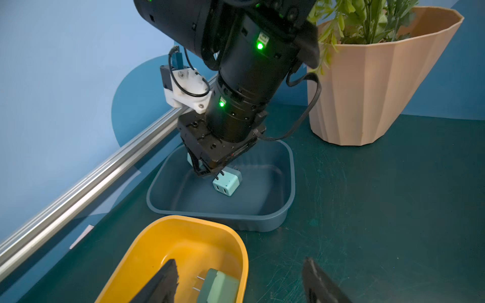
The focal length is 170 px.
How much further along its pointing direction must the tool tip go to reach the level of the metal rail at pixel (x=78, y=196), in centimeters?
16.8

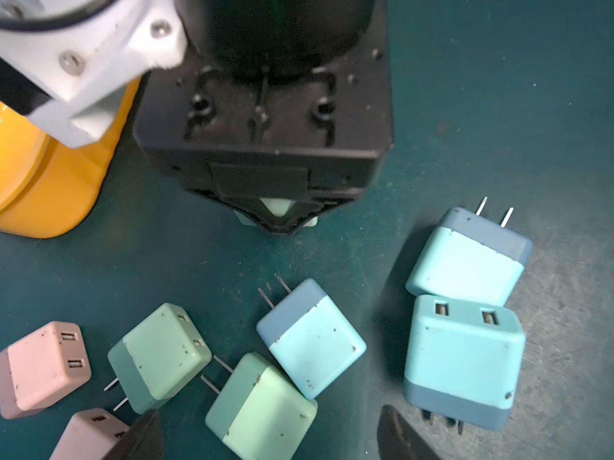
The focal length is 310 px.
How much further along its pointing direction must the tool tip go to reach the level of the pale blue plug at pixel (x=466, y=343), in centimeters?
3.0

